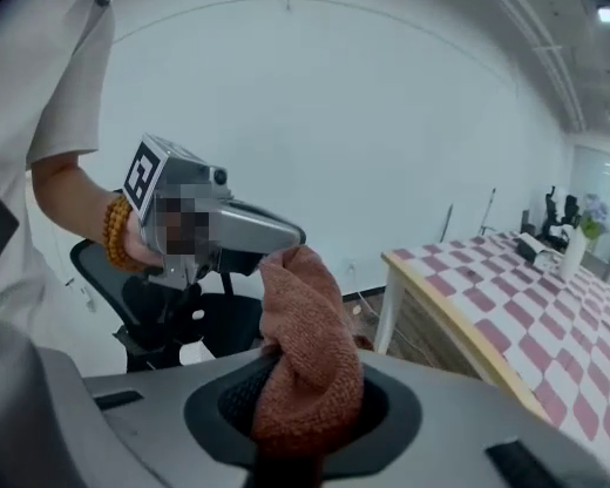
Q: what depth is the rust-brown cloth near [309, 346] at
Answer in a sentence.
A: The depth is 0.079 m.
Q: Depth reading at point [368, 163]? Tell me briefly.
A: 0.933 m or so.
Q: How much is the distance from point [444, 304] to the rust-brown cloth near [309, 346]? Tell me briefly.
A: roughly 0.400 m
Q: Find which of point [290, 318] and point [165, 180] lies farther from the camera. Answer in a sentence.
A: I'd go with point [165, 180].
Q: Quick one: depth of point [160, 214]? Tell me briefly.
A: Roughly 0.131 m from the viewpoint.
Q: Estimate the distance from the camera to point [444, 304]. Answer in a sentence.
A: It's 0.319 m away.
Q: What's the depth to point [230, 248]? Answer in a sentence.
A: It's 0.154 m away.
